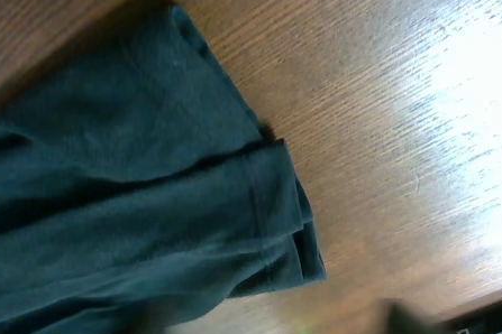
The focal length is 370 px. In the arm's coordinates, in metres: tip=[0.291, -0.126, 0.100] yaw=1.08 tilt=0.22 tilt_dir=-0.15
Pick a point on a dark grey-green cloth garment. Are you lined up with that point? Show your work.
Dark grey-green cloth garment: pixel (117, 201)
Where the gripper would land: (258, 127)
Gap right in the picture ~ -0.077 m
Gap up in the picture ~ -0.038 m
Picture right, in the arm's axes = (cos(yaw), sin(yaw)) = (cos(1.08), sin(1.08)) = (0.471, 0.882)
Picture up, in the arm's axes = (-sin(yaw), cos(yaw)) = (-0.882, 0.471)
Move = gap right * picture right + gap up * picture up = -0.077 * (0.471, 0.882) + (-0.038) * (-0.882, 0.471) = (-0.003, -0.086) m
New position = tip + move = (0.291, -0.126) + (-0.003, -0.086) = (0.288, -0.212) m
Distance to move = sqrt((-0.003)**2 + (-0.086)**2) = 0.086 m
Lined up (within 0.02 m)? 0.086 >= 0.02, so no
